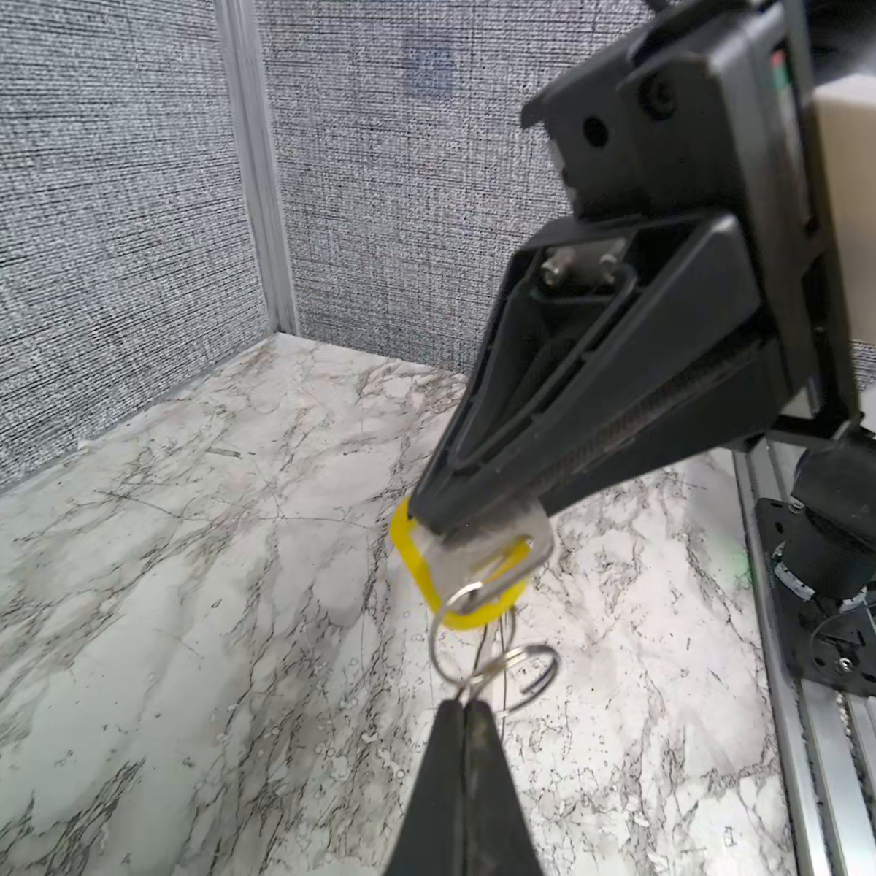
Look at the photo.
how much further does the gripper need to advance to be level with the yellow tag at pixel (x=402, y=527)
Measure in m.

0.036 meters

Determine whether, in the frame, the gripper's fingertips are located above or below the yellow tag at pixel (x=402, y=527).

below

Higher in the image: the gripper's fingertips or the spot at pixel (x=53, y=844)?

the gripper's fingertips

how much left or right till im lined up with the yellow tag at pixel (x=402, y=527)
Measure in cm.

1.2 centimeters left

